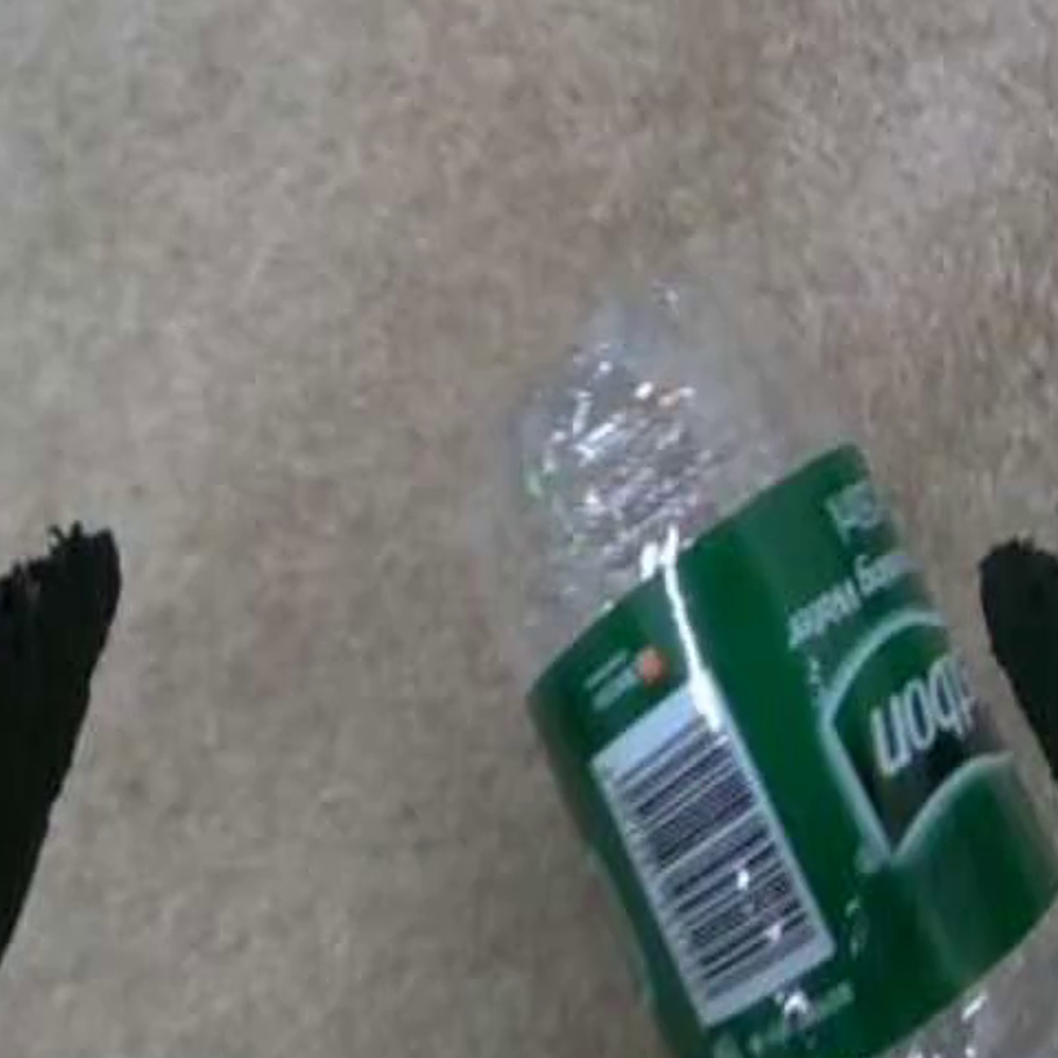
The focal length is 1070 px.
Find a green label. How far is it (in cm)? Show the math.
Location: (794, 790)
Edges: (609, 875), (973, 697)
Size in the image = sqrt((973 - 609)**2 + (875 - 697)**2) = 405 px
Physical size ~ 5.0 cm
Distance from the camera = focal length * physical size / size in the image = 1070 * 5.0 / 405 = 13.2 cm
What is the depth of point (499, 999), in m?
0.192
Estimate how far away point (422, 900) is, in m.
0.198
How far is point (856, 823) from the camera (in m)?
0.128
